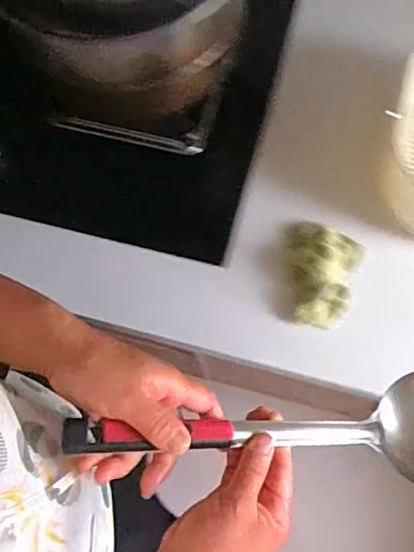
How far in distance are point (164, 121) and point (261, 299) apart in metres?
0.279

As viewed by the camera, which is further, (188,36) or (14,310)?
(188,36)

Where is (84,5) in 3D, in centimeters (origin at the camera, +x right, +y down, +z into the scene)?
(-12.0, -26.6, 50.7)

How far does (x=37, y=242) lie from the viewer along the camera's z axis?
68.8cm

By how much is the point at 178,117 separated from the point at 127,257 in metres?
0.201

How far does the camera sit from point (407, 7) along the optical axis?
853 millimetres

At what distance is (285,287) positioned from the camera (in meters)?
0.647

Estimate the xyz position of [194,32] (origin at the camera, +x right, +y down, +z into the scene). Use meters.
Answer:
(-0.013, -0.253, 0.534)

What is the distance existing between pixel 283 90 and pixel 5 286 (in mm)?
528

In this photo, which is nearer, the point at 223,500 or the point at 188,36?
the point at 223,500

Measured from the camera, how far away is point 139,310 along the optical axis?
713mm

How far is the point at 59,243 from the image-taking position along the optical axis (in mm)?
686

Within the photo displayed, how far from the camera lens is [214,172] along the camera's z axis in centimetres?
93.3

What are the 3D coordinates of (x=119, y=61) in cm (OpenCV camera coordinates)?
(-9.4, -23.3, 56.0)

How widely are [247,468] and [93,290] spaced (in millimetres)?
382

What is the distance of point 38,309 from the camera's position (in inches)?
14.97

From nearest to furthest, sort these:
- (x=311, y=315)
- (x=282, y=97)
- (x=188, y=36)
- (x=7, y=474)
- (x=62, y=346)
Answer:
1. (x=7, y=474)
2. (x=62, y=346)
3. (x=188, y=36)
4. (x=311, y=315)
5. (x=282, y=97)

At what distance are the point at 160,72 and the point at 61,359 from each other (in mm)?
361

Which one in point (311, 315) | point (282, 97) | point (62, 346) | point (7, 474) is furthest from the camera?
point (282, 97)

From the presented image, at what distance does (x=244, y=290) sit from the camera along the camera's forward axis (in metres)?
0.660

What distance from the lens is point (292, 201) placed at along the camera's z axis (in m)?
0.711

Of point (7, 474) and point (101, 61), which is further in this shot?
point (101, 61)
